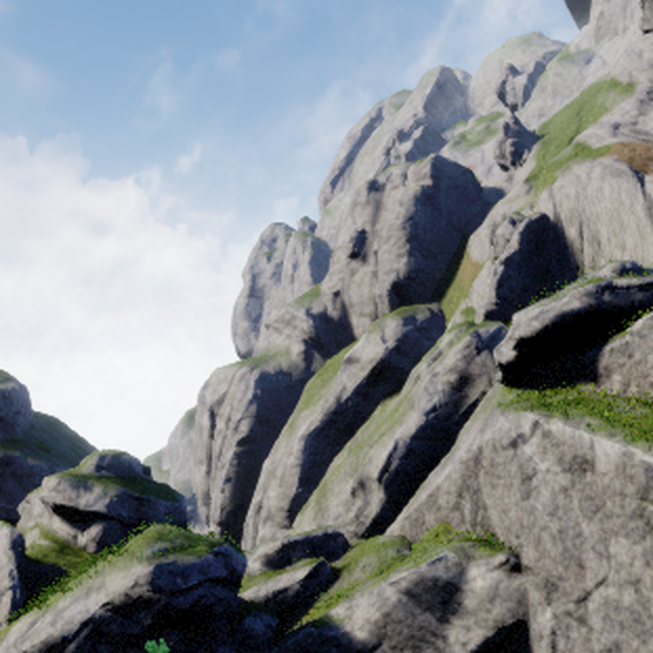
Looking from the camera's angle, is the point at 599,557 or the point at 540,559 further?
the point at 540,559

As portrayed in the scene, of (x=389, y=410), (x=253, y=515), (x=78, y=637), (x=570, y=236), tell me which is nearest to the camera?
(x=78, y=637)

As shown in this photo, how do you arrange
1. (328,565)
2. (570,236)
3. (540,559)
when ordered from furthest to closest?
1. (570,236)
2. (328,565)
3. (540,559)

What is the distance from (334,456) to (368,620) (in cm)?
3342

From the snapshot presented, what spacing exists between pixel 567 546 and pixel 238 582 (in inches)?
556

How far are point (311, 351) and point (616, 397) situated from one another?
4692cm

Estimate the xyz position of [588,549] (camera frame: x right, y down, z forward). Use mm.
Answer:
(9812, 8067, 30027)

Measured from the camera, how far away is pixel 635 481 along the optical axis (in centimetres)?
2798

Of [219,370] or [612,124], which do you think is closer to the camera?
[612,124]

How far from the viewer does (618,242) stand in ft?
186

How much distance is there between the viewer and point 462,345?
50.6m

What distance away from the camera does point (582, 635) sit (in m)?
30.7

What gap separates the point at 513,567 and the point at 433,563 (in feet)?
11.1

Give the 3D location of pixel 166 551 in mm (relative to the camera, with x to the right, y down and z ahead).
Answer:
(-7075, 9235, 30613)

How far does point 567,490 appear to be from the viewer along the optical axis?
30.8m

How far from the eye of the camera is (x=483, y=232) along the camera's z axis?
7622cm

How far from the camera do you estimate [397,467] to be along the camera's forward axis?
46.3m

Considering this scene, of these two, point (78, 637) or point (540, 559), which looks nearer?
point (78, 637)

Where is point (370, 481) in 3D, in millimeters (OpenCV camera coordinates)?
(2367, 9191, 46200)

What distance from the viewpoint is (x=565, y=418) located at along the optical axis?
104ft

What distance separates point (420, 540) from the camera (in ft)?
123

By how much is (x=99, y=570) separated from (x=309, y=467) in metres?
35.8

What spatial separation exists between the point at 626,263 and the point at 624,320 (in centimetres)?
555
